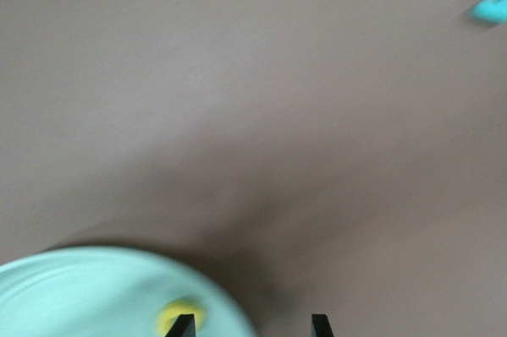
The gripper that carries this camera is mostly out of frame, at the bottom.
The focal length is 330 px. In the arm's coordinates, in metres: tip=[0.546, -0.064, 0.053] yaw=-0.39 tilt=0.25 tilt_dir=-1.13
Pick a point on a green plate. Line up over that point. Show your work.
Green plate: pixel (83, 306)
Where the gripper would land: (240, 274)
Error right in the image ≈ -0.099 m
Error up in the image ≈ -0.008 m
Image right, in the arm's axes = (cos(yaw), sin(yaw)) = (cos(-0.39), sin(-0.39)) = (0.925, -0.380)
Image up, in the arm's axes = (-sin(yaw), cos(yaw)) = (0.380, 0.925)
Move = error right * image right + error up * image up = -0.099 * (0.925, -0.380) + (-0.008) * (0.380, 0.925) = (-0.095, 0.030) m
Goal = tip + move = (0.546, -0.064) + (-0.095, 0.030) = (0.451, -0.034) m
Length of the move = sqrt((-0.095)^2 + 0.030^2) = 0.100 m
Already lined up (within 0.02 m)? 0.100 >= 0.02, so no
